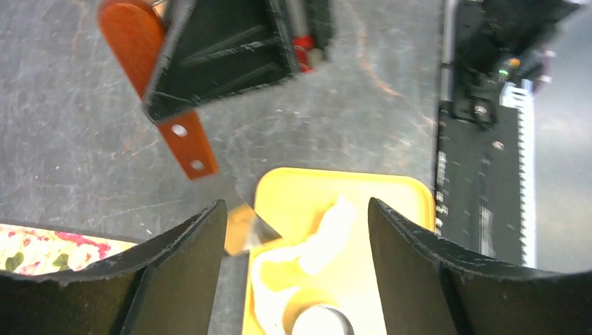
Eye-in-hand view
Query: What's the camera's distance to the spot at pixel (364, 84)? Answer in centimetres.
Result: 42.8
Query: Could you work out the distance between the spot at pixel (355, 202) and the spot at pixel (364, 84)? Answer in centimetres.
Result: 16.8
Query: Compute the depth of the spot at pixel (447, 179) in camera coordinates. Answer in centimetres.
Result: 39.8
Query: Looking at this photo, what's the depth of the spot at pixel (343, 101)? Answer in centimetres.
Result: 42.0
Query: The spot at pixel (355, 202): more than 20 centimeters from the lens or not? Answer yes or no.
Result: Yes.
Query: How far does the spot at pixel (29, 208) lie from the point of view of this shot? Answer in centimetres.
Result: 36.6
